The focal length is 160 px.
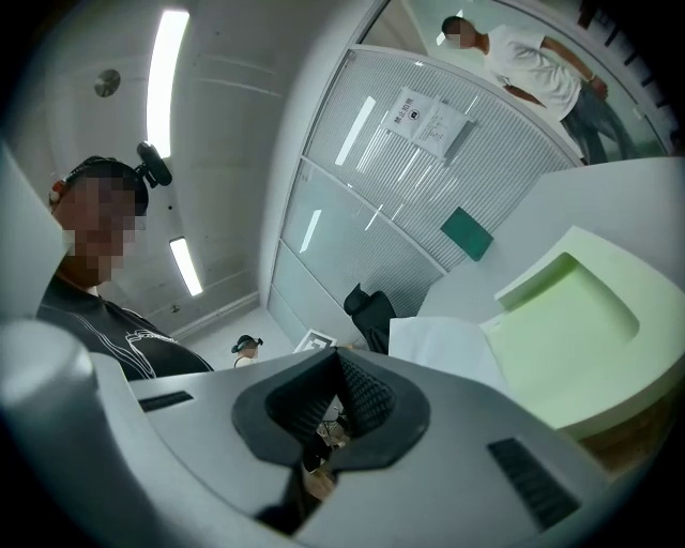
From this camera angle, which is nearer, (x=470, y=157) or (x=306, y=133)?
(x=470, y=157)

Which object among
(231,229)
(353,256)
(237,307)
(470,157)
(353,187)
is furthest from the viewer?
(237,307)

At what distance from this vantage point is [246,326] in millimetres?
3138

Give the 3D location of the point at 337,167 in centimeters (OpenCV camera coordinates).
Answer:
(-2.8, -85.2, 120.8)

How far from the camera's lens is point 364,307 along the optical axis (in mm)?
1282

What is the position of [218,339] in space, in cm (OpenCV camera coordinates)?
(-253.1, 143.7, 275.1)

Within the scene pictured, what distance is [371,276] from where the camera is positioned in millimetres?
1398

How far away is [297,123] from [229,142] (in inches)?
47.68

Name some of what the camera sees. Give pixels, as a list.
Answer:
- folder (567, 321)

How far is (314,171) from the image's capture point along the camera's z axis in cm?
136.6

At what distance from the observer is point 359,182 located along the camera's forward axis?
1149mm

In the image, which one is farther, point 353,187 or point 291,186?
point 291,186

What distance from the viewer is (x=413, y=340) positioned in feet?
0.961

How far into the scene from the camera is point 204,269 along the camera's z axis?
2718 mm

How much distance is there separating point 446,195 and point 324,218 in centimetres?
103.7

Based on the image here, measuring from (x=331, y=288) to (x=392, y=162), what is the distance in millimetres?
1337

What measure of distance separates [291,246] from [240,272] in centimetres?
210.7

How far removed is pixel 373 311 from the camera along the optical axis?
1.213 meters
